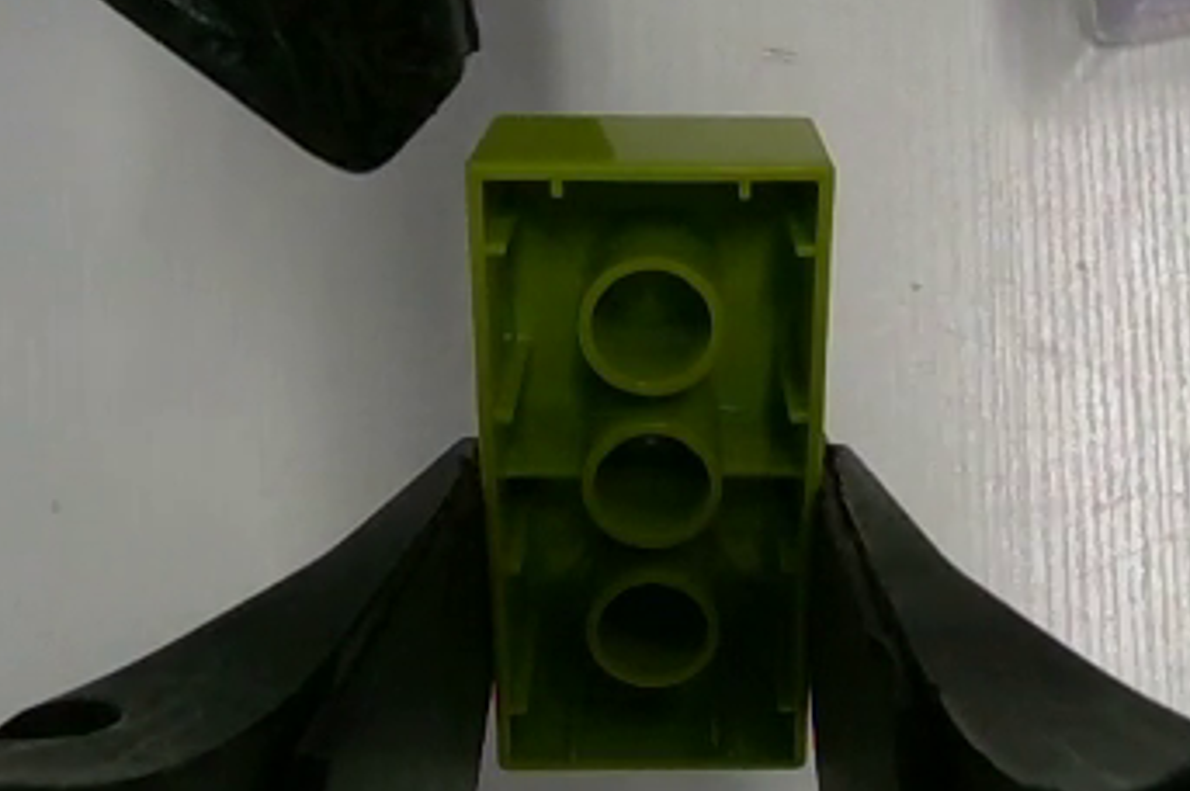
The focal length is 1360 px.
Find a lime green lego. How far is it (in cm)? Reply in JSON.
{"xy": [650, 254], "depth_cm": 12.2}
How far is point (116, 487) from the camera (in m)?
0.306
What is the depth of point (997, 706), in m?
0.080
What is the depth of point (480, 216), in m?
0.119
